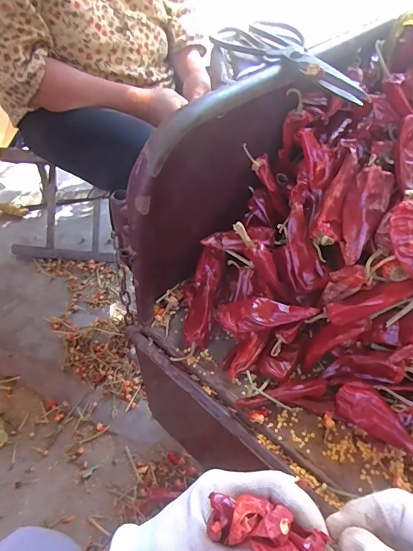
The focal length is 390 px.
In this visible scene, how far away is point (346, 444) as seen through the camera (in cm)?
35.8

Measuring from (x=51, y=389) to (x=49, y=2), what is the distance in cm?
69.8

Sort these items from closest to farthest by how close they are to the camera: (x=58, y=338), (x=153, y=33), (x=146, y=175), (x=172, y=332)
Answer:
1. (x=146, y=175)
2. (x=172, y=332)
3. (x=153, y=33)
4. (x=58, y=338)

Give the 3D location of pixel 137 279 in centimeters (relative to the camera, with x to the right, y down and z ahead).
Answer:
(-6.8, 0.4, 38.3)

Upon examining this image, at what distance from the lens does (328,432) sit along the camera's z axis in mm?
363

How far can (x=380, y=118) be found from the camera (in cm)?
40.9

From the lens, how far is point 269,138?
0.45m

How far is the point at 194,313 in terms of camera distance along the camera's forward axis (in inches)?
16.38

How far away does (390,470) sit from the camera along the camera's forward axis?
34.3cm

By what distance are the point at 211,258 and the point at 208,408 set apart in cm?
17.3

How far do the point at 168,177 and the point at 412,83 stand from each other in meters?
0.32

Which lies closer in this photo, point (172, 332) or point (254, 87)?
point (254, 87)

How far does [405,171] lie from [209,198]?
189 mm

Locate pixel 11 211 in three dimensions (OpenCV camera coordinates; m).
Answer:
(-0.544, -0.177, 1.089)

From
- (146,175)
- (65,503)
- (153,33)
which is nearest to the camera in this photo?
(146,175)

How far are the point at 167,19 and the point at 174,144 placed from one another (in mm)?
631

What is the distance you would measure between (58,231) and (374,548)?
42.05 inches

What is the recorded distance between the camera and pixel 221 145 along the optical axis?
0.38m

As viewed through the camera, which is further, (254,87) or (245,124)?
(245,124)

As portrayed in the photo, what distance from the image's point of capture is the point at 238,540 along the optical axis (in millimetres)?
200

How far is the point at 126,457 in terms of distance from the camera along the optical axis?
742mm

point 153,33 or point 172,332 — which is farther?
point 153,33

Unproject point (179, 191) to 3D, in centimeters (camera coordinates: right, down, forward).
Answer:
(-2.5, -7.6, 36.1)
